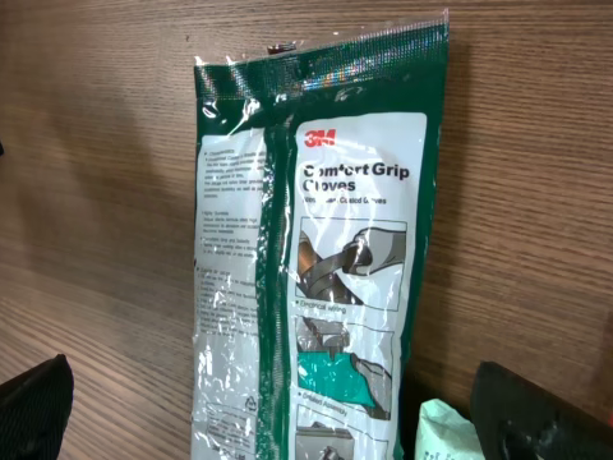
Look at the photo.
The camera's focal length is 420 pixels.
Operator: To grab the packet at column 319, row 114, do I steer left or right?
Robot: Right, judging by the image.
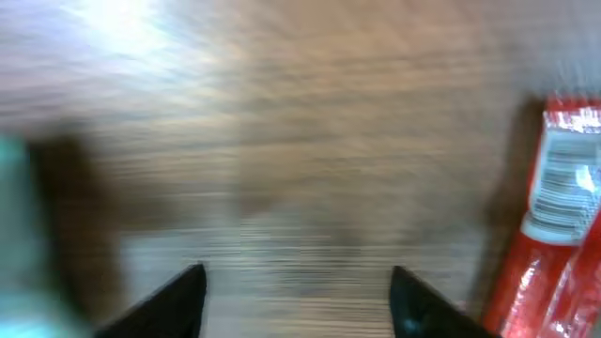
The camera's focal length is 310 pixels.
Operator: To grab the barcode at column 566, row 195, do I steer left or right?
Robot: Right, judging by the image.
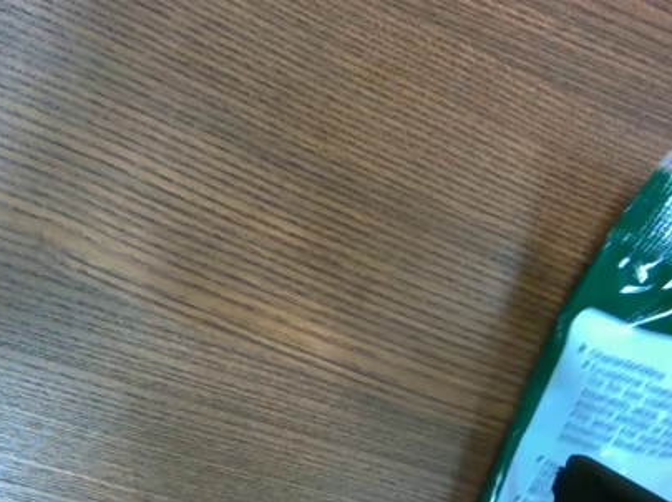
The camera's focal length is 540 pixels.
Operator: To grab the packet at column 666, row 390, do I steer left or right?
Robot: Right, judging by the image.
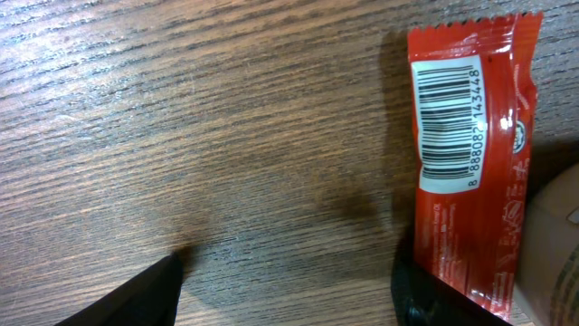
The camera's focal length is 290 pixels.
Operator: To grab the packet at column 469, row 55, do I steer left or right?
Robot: Right, judging by the image.
